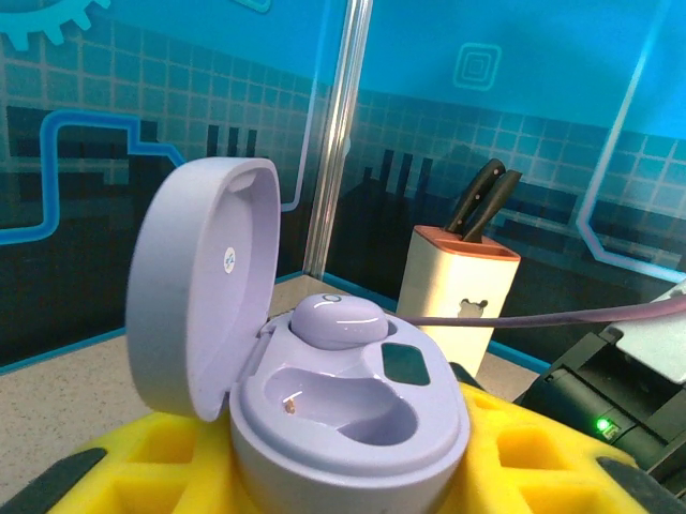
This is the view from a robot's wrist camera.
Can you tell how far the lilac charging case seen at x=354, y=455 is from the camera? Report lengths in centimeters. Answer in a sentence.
Seen from the camera, the lilac charging case seen at x=354, y=455 lies at a depth of 5.3 cm.
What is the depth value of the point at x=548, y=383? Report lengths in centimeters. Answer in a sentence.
From the lens, the point at x=548, y=383 is about 22.3 cm away.
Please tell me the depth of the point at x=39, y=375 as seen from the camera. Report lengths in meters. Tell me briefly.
The depth of the point at x=39, y=375 is 0.478 m.
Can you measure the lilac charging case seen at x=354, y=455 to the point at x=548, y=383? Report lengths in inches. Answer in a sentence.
The straight-line distance between the lilac charging case seen at x=354, y=455 and the point at x=548, y=383 is 8.1 in.
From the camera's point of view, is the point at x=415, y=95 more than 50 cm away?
yes
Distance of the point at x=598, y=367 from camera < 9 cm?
no
